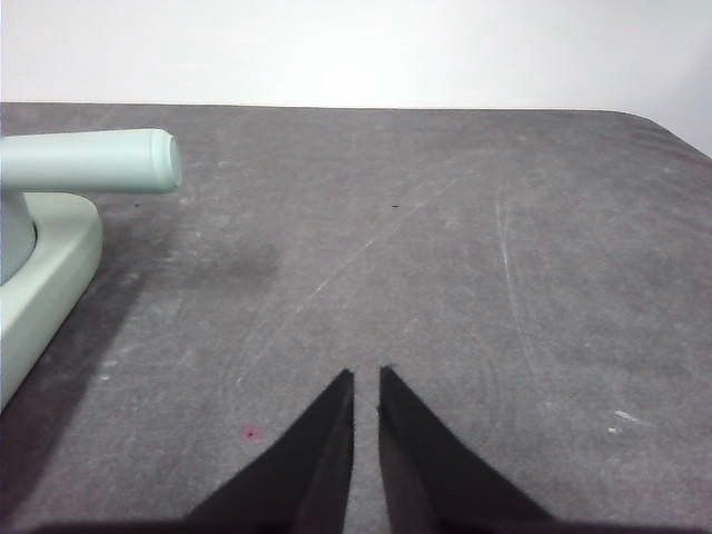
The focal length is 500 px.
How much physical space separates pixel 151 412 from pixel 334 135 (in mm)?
428

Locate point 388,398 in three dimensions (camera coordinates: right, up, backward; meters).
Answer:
(0.005, -0.028, -0.103)

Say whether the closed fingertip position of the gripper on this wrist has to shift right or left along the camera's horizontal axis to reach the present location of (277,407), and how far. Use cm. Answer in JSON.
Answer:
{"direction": "left", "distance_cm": 4.7}

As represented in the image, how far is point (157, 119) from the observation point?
62.6cm

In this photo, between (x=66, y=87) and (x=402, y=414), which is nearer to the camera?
(x=402, y=414)

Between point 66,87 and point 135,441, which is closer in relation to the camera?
point 135,441

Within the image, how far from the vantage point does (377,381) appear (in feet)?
0.926

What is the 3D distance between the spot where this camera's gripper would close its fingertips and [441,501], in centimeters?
5.5

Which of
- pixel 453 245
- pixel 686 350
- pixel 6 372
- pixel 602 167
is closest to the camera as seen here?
pixel 6 372

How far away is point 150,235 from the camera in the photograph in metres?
0.401

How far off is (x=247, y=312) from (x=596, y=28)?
0.616 metres

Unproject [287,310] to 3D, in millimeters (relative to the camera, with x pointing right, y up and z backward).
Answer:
(-51, -30, -330)

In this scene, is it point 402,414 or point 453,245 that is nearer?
point 402,414

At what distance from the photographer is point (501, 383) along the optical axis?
286 mm

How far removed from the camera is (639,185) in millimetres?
523

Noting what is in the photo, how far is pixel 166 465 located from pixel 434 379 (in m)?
0.144

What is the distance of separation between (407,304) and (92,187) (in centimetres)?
19.8

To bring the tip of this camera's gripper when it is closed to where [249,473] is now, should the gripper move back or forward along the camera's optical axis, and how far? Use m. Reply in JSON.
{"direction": "back", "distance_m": 0.046}

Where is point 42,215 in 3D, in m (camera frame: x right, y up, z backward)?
(-0.190, 0.030, -0.298)

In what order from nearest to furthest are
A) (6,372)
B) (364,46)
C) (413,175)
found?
1. (6,372)
2. (413,175)
3. (364,46)

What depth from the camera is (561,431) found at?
260 millimetres

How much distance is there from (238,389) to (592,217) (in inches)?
13.78

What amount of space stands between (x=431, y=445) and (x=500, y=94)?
2.303ft

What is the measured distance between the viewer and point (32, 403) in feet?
0.848

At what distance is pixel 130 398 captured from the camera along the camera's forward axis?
0.264m

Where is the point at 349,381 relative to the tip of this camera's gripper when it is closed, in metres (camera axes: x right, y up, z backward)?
(-0.004, 0.003, 0.009)

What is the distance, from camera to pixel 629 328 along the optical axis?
1.085ft
